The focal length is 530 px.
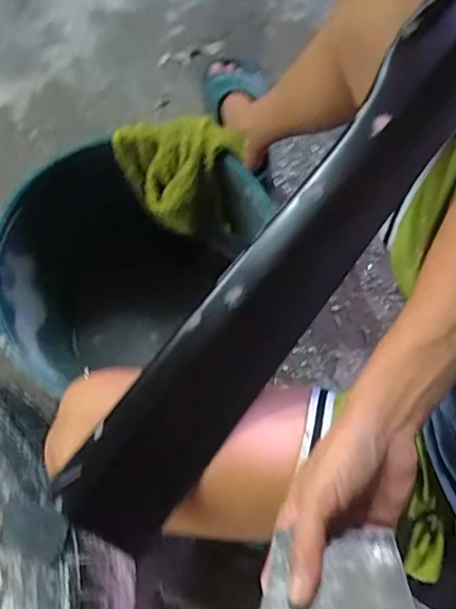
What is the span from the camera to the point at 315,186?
447 mm

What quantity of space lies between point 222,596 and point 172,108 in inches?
33.97

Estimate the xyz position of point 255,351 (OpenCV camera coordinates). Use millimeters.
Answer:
(23, 37, 417)

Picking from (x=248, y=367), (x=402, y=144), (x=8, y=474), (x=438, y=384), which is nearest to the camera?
(x=438, y=384)

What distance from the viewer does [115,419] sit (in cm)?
38.3

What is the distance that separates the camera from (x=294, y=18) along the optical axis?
112.8 cm

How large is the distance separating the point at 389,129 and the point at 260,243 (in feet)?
0.524

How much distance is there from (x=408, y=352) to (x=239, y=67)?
81.0 cm

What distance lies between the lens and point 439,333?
0.352m

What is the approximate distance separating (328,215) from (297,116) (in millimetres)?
369

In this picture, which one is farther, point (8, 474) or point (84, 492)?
point (8, 474)

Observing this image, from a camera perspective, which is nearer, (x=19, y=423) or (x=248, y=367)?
(x=248, y=367)

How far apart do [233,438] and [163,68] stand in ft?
2.917

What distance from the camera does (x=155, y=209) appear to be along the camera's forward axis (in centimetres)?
63.3

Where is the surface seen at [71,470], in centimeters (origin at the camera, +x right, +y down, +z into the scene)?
(-10.5, 11.3, 36.9)

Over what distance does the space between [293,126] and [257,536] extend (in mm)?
569

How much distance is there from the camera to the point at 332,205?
1.451 ft

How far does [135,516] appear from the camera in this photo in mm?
376

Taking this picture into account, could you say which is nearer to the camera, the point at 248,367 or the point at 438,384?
the point at 438,384

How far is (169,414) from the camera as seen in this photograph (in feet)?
1.290

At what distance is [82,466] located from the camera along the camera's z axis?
0.369 m

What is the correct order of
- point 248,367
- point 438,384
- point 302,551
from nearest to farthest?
point 302,551, point 438,384, point 248,367

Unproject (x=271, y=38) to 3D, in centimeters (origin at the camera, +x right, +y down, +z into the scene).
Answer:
(9.3, -53.6, 111.3)
